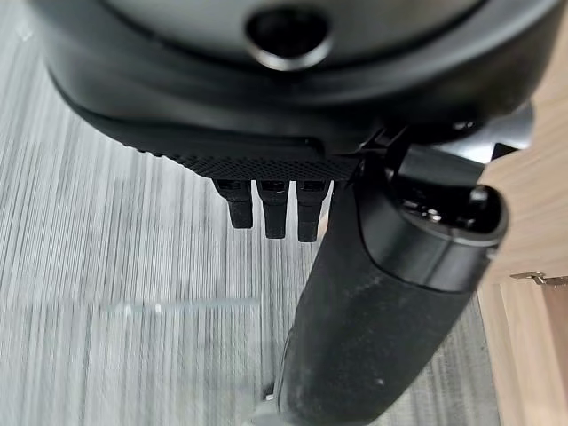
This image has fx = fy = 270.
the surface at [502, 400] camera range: 55.7 cm.
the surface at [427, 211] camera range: 6.0 cm.
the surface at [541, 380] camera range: 53.0 cm.
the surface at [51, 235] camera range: 51.2 cm.
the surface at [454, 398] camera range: 55.4 cm.
